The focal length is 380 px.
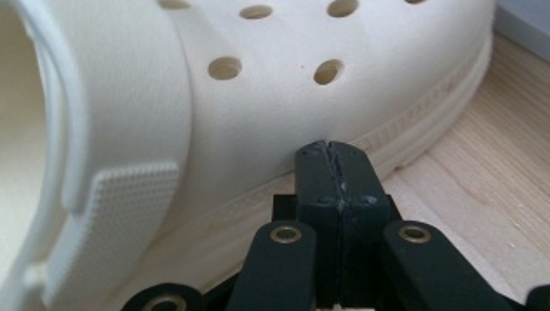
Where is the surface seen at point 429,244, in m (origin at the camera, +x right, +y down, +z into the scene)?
(0.028, 0.016, 0.067)

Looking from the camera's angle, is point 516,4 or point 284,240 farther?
point 516,4

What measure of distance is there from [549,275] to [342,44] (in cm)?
10.8

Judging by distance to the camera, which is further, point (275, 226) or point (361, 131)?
point (361, 131)

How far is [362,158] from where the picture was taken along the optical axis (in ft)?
0.306

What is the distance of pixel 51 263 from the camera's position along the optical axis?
7.3cm

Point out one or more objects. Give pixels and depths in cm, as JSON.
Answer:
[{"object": "clog", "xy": [295, 32], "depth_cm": 10.0}]

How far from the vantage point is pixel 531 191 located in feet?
0.450

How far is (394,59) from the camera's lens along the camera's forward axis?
0.119 meters

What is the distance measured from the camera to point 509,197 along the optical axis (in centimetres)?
13.8

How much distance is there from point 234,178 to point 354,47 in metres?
0.052

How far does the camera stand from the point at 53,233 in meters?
0.072

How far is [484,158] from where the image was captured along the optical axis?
145 millimetres

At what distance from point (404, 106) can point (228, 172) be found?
6.1 cm

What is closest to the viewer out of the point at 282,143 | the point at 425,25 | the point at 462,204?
the point at 282,143

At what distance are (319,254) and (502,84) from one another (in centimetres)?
12.8

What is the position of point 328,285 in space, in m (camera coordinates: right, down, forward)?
(0.011, 0.027, 0.079)

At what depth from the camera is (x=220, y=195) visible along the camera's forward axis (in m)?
0.093
